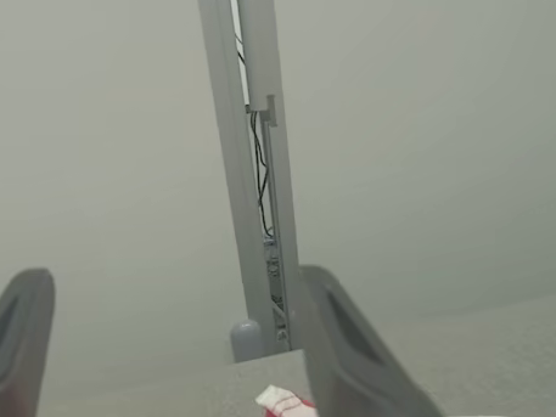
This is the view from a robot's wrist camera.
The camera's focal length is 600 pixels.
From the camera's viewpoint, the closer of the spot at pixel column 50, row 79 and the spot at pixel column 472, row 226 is the spot at pixel column 50, row 79.
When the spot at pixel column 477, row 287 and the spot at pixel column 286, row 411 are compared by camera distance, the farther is the spot at pixel column 477, row 287.
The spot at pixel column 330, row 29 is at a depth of 639 millimetres.
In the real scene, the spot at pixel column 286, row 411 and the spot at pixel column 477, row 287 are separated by 517 millimetres, point to point.
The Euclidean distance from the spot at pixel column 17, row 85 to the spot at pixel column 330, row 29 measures 322 millimetres.
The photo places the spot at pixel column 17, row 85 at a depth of 570 millimetres.
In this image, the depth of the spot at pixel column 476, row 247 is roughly 764 millimetres.
